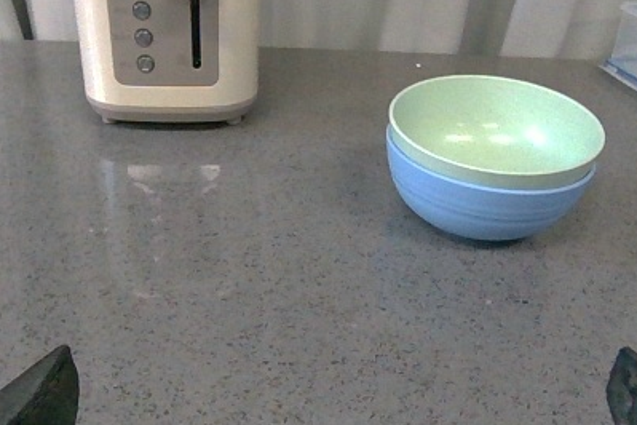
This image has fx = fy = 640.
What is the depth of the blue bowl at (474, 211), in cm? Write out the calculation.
Actual span ≈ 11.0 cm
Opposite edges: (393, 178), (569, 209)
Span in the image = √((569 − 393)² + (209 − 178)²) = 179 px
Distance from the camera = focal length × actual span ÷ span in the image = 640 × 11.0 ÷ 179 = 39.3 cm
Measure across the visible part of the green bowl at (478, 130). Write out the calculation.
Actual span ≈ 13.5 cm
Opposite edges: (390, 118), (602, 145)
Span in the image = √((602 − 390)² + (145 − 118)²) = 214 px
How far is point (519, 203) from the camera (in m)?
0.37
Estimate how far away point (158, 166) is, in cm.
49.6
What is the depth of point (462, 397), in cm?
30.8
